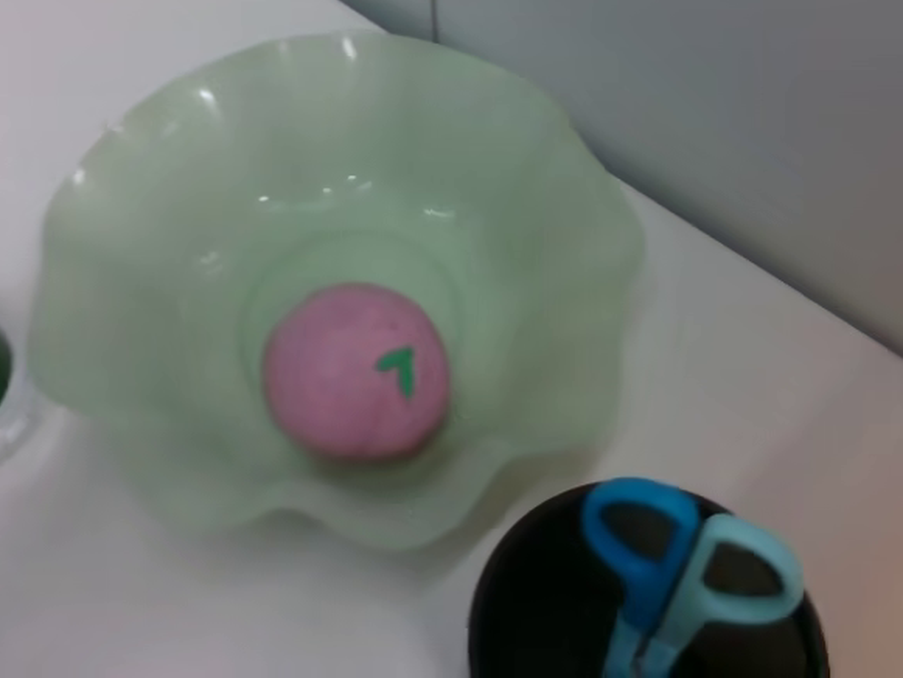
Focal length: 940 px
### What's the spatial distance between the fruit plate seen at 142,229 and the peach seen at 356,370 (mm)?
120 mm

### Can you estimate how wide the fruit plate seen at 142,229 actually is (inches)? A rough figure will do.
8 in

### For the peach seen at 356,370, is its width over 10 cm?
no

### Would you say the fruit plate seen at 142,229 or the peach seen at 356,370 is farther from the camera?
the fruit plate

